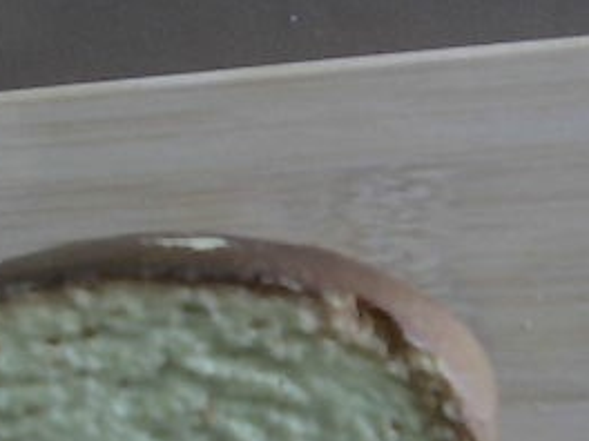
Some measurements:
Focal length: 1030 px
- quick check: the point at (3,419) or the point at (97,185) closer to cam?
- The point at (3,419)
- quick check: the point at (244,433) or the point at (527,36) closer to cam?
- The point at (244,433)
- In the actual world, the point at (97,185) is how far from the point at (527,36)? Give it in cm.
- 7.5 centimetres
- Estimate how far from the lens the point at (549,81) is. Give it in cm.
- 15.7 centimetres
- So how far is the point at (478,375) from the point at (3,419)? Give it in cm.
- 6.9 centimetres
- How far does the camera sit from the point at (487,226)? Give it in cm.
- 15.9 centimetres
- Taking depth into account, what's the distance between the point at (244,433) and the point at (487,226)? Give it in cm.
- 4.9 centimetres
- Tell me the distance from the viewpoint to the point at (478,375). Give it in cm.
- 15.8 centimetres
